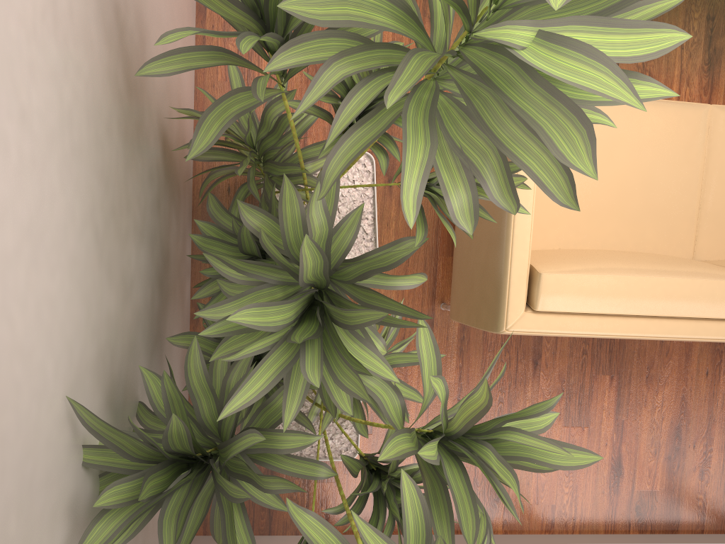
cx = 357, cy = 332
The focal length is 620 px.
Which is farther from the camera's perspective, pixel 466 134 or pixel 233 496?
pixel 233 496

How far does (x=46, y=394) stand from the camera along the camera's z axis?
106 centimetres

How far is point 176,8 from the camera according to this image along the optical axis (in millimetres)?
2091

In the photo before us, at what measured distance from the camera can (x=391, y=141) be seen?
5.46 ft

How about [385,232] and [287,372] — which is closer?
[287,372]

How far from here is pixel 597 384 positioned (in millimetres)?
2844

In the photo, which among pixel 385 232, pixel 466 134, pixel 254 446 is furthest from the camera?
pixel 385 232

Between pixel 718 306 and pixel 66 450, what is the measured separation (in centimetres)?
190

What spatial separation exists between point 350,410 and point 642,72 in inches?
87.4

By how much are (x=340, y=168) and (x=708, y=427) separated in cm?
257

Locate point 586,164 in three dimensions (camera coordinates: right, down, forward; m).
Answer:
(0.32, -0.23, 0.86)

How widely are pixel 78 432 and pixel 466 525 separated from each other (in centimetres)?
81

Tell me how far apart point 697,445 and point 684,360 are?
0.41 metres

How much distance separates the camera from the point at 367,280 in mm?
1652

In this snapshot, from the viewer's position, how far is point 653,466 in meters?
2.92

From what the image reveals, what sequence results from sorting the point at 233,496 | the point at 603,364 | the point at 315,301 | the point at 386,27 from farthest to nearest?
1. the point at 603,364
2. the point at 315,301
3. the point at 233,496
4. the point at 386,27

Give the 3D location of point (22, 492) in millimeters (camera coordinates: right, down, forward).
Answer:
(-525, 250, 977)

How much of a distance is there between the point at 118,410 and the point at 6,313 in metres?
0.67

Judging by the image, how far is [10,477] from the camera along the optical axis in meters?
0.93

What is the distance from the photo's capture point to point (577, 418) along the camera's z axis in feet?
9.35

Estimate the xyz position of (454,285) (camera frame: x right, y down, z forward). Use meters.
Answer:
(0.38, -0.19, 2.47)

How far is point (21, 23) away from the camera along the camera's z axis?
92cm

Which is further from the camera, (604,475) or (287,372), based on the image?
(604,475)
